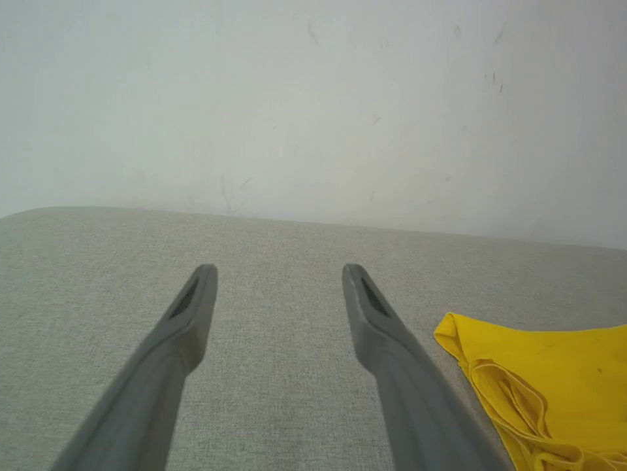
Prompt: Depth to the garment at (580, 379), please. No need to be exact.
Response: 25 cm.

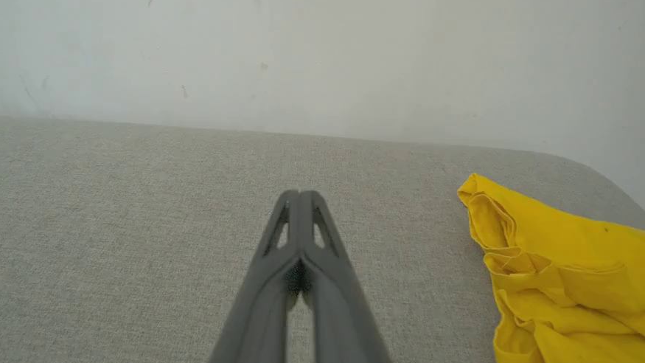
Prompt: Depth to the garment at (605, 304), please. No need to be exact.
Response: 22 cm.

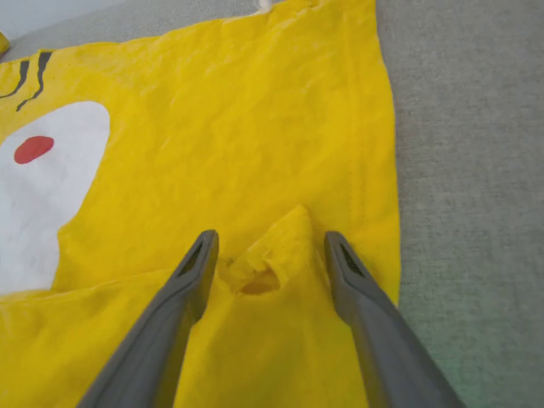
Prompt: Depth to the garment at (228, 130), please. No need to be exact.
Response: 13 cm.

